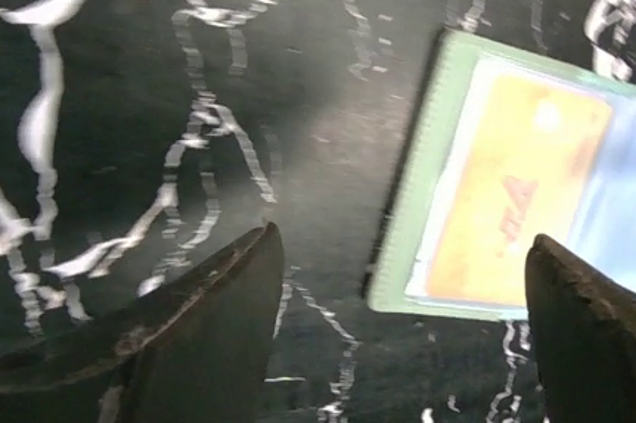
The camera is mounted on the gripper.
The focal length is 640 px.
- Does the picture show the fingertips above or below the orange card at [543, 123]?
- In the picture, the fingertips are below the orange card at [543, 123].
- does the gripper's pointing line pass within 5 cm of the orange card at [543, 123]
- no
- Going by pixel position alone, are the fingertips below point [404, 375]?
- No.
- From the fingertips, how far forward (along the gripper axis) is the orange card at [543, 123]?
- The orange card at [543, 123]: 8.1 cm.
